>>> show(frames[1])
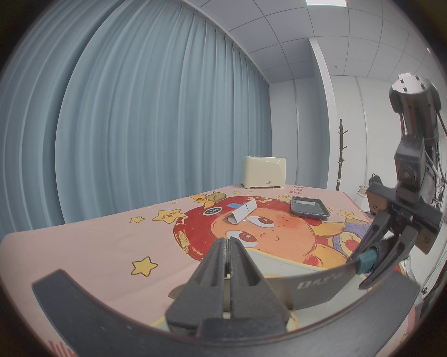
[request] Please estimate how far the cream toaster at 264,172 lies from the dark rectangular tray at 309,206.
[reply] around 11.7 in
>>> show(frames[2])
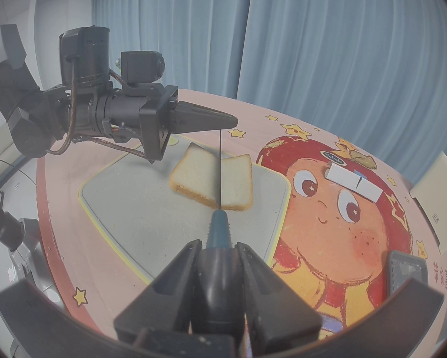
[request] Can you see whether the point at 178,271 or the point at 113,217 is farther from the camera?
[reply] the point at 113,217
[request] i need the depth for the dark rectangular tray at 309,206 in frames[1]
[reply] around 12.6 in
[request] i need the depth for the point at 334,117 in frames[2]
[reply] around 25.4 in
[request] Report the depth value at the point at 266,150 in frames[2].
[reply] around 9.8 in
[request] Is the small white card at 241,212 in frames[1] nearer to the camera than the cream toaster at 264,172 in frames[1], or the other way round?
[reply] the small white card
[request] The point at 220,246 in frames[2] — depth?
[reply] around 2.9 in
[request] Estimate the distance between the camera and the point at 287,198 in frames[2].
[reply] around 6.8 in
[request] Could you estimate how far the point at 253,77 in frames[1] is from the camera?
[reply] around 72.5 in
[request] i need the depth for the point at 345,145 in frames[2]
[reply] around 12.5 in
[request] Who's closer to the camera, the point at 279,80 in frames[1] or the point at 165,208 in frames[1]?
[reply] the point at 165,208 in frames[1]
